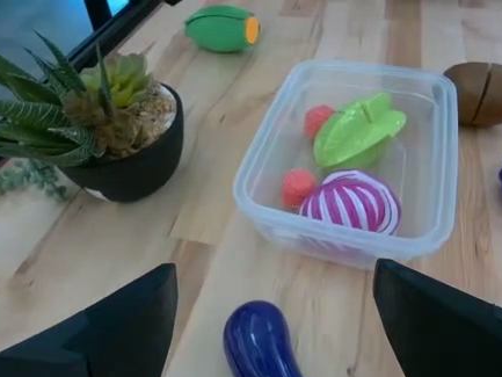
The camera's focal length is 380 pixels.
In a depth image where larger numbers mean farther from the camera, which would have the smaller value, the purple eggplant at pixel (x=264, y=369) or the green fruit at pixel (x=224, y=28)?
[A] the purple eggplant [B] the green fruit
A
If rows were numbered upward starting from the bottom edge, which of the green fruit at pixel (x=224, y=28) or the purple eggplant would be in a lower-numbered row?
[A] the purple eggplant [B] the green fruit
A
